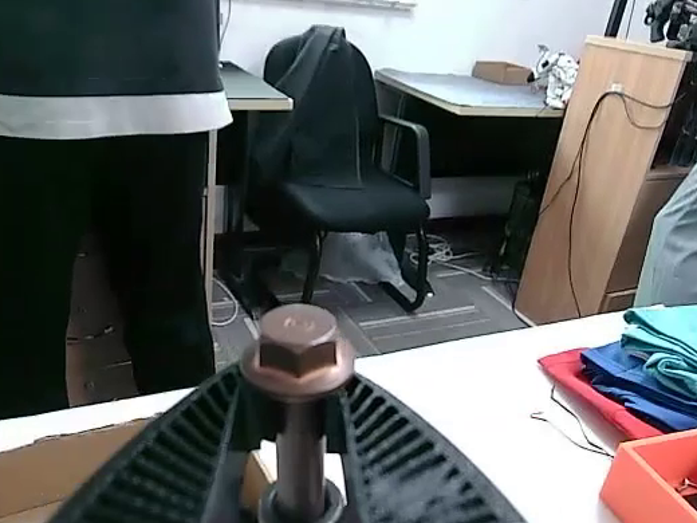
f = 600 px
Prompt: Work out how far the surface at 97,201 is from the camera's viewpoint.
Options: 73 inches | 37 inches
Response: 37 inches

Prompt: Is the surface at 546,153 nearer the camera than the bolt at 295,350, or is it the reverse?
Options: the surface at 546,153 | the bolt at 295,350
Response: the bolt at 295,350

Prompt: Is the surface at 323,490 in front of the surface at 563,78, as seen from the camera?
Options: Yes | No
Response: Yes

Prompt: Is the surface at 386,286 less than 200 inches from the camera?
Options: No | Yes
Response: Yes

